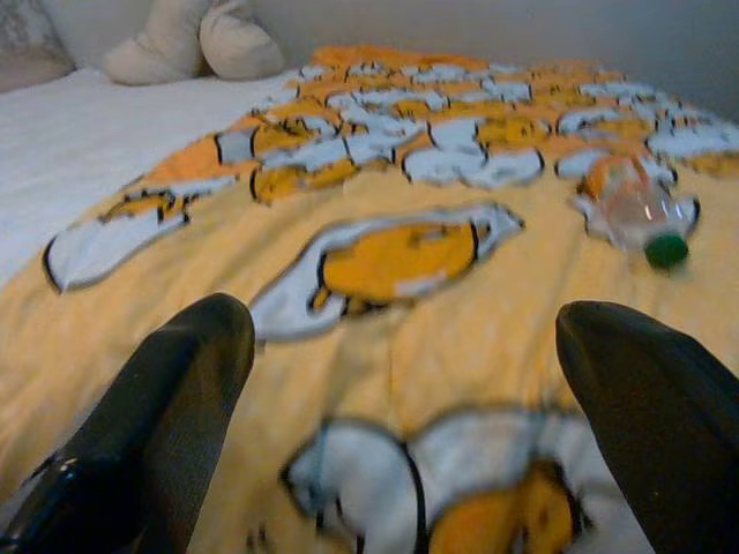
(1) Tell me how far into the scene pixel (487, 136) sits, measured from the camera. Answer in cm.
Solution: Roughly 68.1 centimetres
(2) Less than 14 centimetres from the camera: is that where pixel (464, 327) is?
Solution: No
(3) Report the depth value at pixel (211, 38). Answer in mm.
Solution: Roughly 1205 millimetres
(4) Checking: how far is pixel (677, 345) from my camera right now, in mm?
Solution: Roughly 74 millimetres
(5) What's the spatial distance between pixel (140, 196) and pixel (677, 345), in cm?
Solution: Roughly 55.1 centimetres
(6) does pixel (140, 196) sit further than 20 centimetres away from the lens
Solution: Yes
